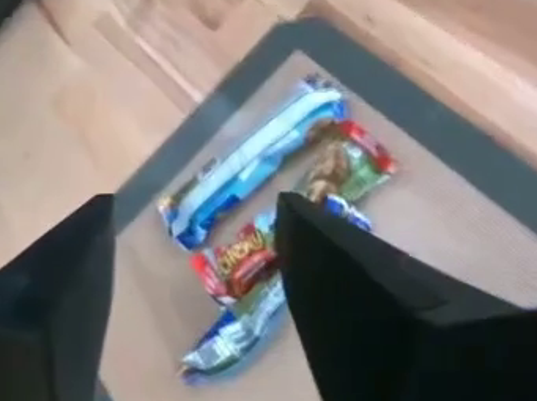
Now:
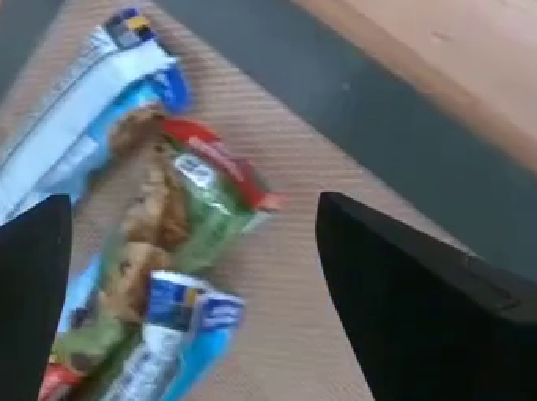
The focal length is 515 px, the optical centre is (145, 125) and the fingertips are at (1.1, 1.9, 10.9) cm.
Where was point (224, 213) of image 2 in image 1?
[367, 170]
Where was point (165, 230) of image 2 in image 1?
[335, 174]
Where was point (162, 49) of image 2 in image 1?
[338, 91]
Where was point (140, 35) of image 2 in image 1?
[325, 85]
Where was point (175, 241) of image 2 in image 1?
[340, 181]
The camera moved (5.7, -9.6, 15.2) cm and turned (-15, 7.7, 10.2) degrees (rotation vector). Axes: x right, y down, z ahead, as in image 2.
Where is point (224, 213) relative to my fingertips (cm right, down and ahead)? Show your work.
In image 1: (367, 170)
Lens distortion: small
Corrected for the turn = (367, 170) rotated by (15, -7.7, -10.2) degrees = (285, 2)
Disparity in y = 2 - 213 = -211 px
Pixels from centre = 2 - 125 = -123 px
Depth = (focal length · move down - pixels from centre · move ahead) / disparity = (515 · (-9.6) - (-123) · 15.2) / (-211) = (-4944 - (-1869.6)) / (-211) = -3074.4 / (-211) = 14.6 cm
Right of the camera = (x - centre x) · depth / focal length = (224 - 145) · 14.6 / 515 = 2.2 cm
Down from the camera = (y - centre y) · depth / focal length = (213 - 125) · 14.6 / 515 = 2.5 cm
From the fingertips = (right, down, depth) - fingertips = (2.2, 2.5, 14.6) - (1.1, 1.9, 10.9) = (1.1, 0.6, 3.7) cm
Between the fingers? no
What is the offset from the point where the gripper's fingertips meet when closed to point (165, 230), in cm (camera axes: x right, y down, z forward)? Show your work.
In image 1: (335, 174)
Lens distortion: small
Corrected for the turn = (335, 174) rotated by (15, -7.7, -10.2) degrees = (256, 12)
Disparity in y = 12 - 230 = -218 px
Pixels from centre = 12 - 125 = -113 px
Depth = (focal length · move down - pixels from centre · move ahead) / disparity = (515 · (-9.6) - (-113) · 15.2) / (-218) = (-4944 - (-1717.6)) / (-218) = -3226.4 / (-218) = 14.8 cm
Right of the camera = (x - centre x) · depth / focal length = (165 - 145) · 14.8 / 515 = 0.6 cm
Down from the camera = (y - centre y) · depth / focal length = (230 - 125) · 14.8 / 515 = 3.0 cm
From the fingertips = (right, down, depth) - fingertips = (0.6, 3.0, 14.8) - (1.1, 1.9, 10.9) = (-0.5, 1.1, 3.9) cm
Between the fingers? no
